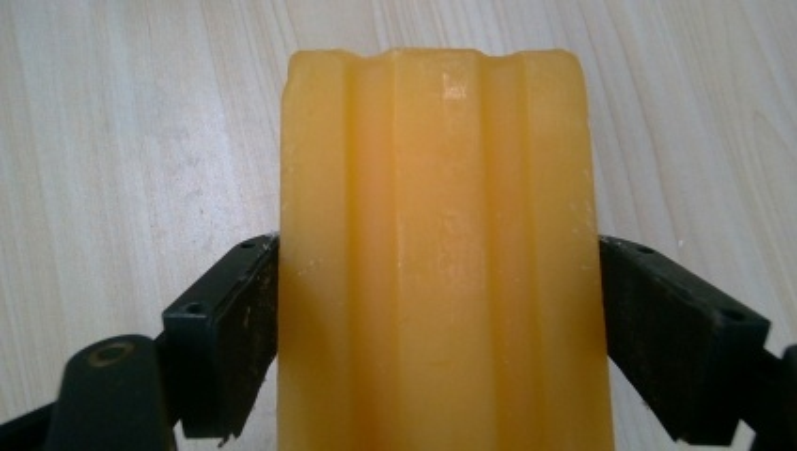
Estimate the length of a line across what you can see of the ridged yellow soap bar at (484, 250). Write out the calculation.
Actual size ~ 6.6 cm
Edge pixels: (281, 250), (596, 250)
Apparent size = 596 - 281 = 315 px
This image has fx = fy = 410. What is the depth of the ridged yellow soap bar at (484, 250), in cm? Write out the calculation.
Depth = focal length * actual size / apparent size = 410 * 6.6 / 315 = 8.6 cm
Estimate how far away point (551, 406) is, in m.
0.08
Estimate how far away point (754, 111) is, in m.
0.18
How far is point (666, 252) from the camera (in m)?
0.17
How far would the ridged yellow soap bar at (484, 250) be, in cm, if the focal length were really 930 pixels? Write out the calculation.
Depth = focal length * actual size / apparent size = 930 * 6.6 / 315 = 19.5 cm
